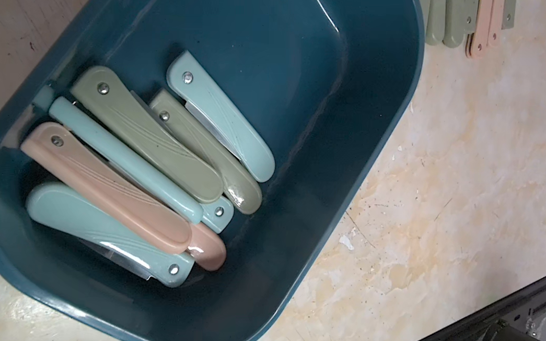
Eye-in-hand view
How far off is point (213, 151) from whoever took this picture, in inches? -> 8.7 inches.
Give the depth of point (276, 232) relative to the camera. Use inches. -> 9.5 inches.
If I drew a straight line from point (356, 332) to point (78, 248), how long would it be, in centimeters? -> 26.8 centimeters.
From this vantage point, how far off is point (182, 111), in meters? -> 0.207 meters.
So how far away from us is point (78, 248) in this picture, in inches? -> 7.1 inches.
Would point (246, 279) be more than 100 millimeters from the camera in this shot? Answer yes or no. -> Yes.
